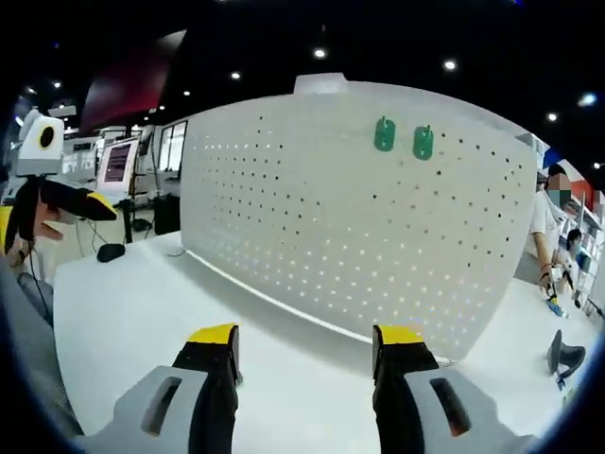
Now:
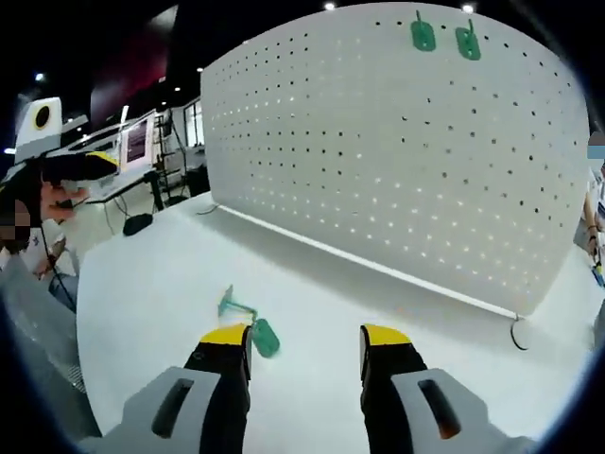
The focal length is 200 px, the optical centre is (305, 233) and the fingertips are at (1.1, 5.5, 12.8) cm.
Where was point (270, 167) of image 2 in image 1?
[240, 222]
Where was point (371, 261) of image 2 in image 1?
[319, 318]
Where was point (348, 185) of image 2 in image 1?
[307, 247]
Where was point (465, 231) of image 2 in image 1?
[418, 289]
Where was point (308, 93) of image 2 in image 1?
[280, 161]
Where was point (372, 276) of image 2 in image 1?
[319, 331]
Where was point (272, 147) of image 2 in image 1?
[244, 203]
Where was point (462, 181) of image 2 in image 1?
[415, 251]
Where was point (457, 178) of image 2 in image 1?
[409, 249]
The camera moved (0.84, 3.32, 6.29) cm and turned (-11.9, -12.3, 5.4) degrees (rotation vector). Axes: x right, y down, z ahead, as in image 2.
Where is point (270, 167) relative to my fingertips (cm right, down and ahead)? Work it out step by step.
Same point in image 1: (240, 222)
Lens distortion: too large to triangulate
Depth by eye ≈ 31.7 cm
Right of the camera ≈ -5.8 cm
Down from the camera ≈ -11.0 cm
Offset = (right, down, depth) - fingertips = (-5.8, -11.0, 31.7) - (1.1, 5.5, 12.8) = (-6.9, -16.5, 18.9) cm
Between the fingers? no
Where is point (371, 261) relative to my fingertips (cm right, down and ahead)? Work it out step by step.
Same point in image 1: (319, 318)
Lens distortion: too large to triangulate
Depth by eye ≈ 27.5 cm
Right of the camera ≈ 9.4 cm
Down from the camera ≈ 4.0 cm
Offset = (right, down, depth) - fingertips = (9.4, 4.0, 27.5) - (1.1, 5.5, 12.8) = (8.3, -1.5, 14.7) cm
Between the fingers? no
